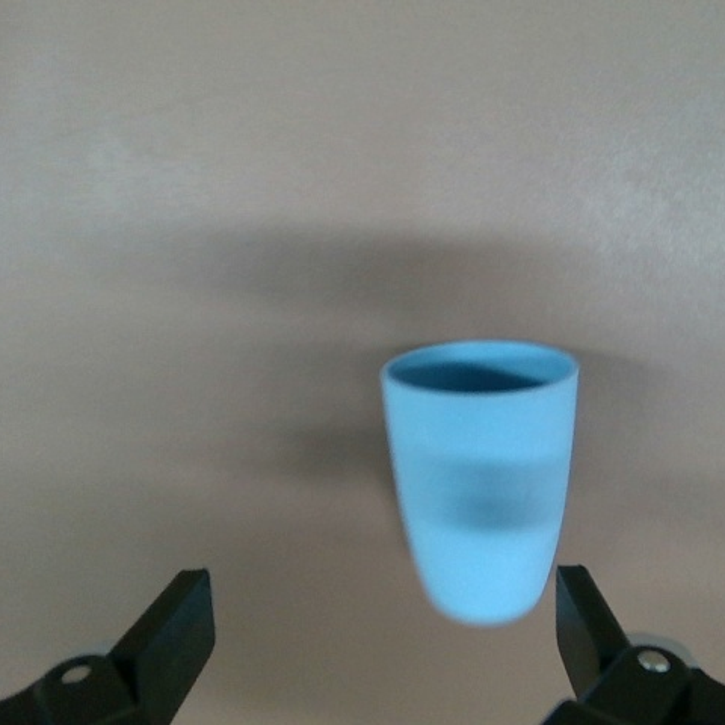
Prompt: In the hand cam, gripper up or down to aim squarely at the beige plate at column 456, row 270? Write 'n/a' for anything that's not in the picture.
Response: n/a

Prompt: Operator question: is the cup at column 482, row 476 to the gripper's left in this view? Write 'n/a' for anything that's not in the picture.
Response: nope

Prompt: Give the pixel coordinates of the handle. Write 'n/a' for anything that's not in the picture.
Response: n/a

